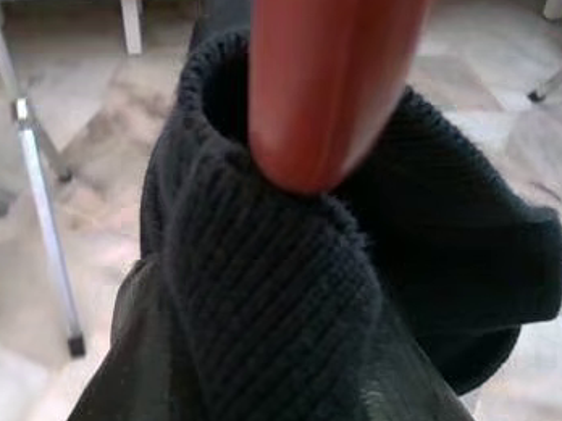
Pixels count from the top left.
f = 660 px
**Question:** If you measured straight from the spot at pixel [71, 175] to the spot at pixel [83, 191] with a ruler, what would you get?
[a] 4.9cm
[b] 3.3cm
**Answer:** a

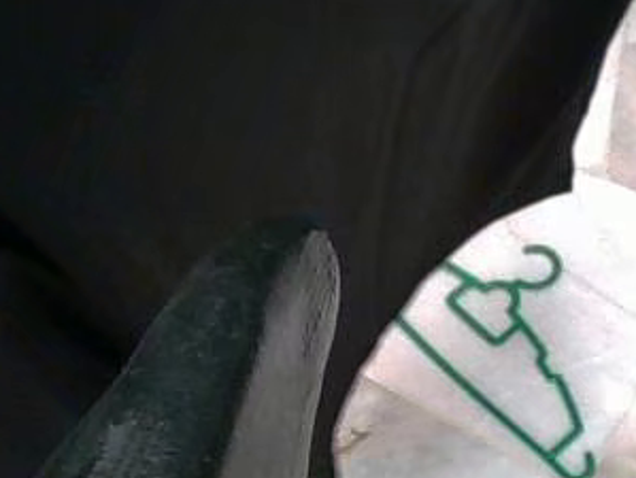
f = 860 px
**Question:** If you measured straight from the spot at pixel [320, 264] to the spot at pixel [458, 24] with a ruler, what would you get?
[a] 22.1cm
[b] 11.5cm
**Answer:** a

